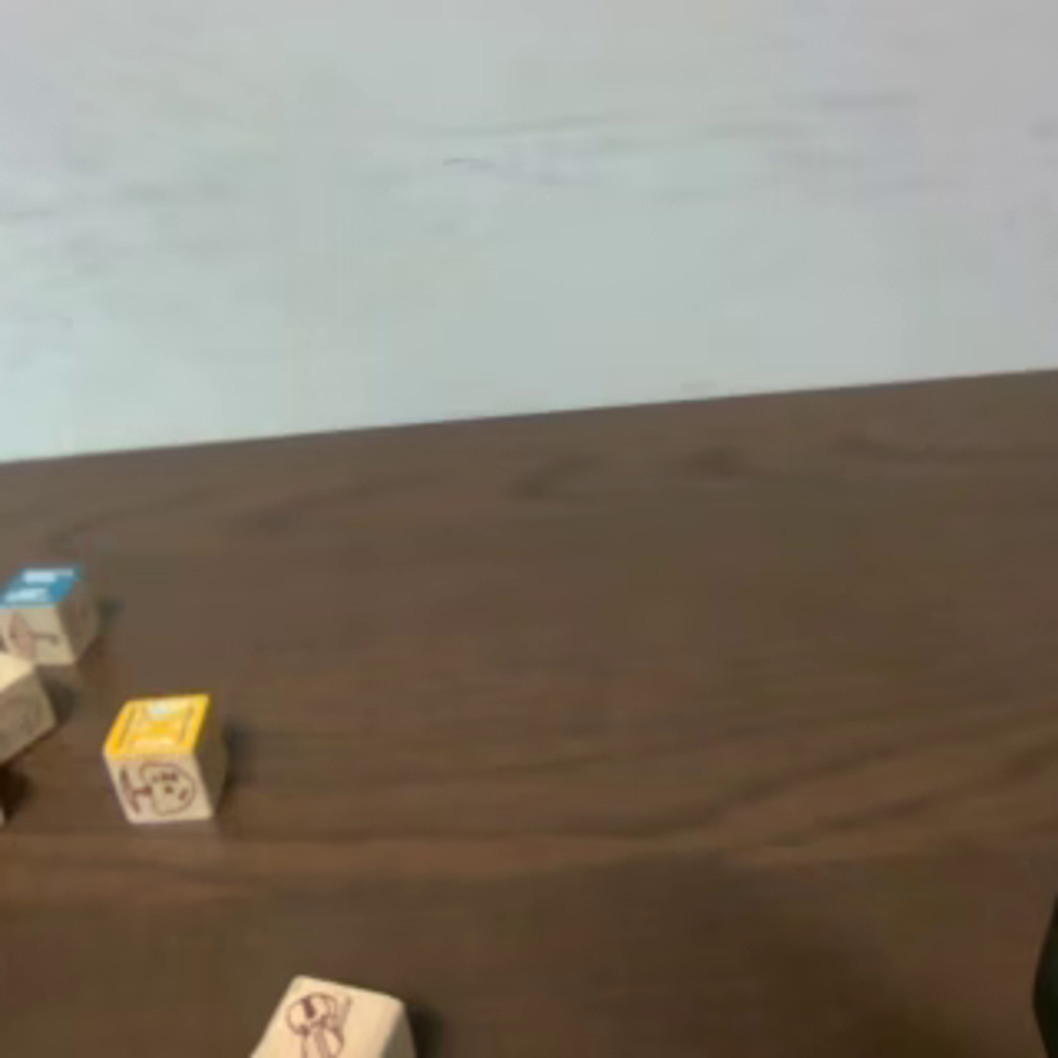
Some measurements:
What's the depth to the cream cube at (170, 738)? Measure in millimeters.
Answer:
348 millimeters, roughly.
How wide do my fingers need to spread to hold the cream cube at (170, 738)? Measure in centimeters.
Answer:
Around 3.7 centimeters across.
